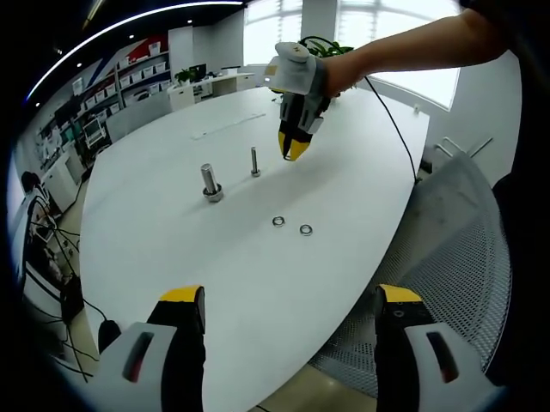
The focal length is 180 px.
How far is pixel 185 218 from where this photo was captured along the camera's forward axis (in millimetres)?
274

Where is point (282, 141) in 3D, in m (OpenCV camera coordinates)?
(-0.004, -0.124, 0.312)

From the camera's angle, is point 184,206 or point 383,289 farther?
point 184,206

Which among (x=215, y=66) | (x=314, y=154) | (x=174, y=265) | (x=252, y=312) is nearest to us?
(x=252, y=312)

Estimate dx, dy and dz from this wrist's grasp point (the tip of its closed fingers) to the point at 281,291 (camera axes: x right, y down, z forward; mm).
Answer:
(-7, 38, 85)

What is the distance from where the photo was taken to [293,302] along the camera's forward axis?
192 mm

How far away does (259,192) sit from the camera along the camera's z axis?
31.9 centimetres

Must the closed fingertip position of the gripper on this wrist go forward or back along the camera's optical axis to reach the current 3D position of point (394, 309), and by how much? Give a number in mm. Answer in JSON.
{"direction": "back", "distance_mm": 43}

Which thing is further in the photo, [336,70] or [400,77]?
[400,77]

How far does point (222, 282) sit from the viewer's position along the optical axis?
20.4cm

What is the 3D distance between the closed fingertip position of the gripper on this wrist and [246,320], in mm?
100

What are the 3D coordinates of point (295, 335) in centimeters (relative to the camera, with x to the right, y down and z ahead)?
(1.1, 13.7, 16.4)

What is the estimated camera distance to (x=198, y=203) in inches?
11.73

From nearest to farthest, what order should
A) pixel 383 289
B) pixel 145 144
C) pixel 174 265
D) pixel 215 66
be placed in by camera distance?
pixel 383 289 < pixel 174 265 < pixel 145 144 < pixel 215 66

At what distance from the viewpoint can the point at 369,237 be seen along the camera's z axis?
0.257 meters

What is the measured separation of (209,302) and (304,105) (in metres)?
0.300

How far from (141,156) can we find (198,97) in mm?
3473

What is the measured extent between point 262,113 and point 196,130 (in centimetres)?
26.7

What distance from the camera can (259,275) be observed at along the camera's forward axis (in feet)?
0.706

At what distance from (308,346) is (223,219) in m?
0.218

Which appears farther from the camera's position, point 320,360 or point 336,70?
point 336,70

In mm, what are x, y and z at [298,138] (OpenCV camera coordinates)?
(22, -116, 278)

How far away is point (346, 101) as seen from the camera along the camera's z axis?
90.8 cm

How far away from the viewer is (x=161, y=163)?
40.2 cm

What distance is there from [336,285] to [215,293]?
150mm

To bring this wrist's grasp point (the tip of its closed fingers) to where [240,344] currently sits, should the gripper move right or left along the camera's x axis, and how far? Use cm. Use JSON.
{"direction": "left", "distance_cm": 5.2}

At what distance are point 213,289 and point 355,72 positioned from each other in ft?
1.174
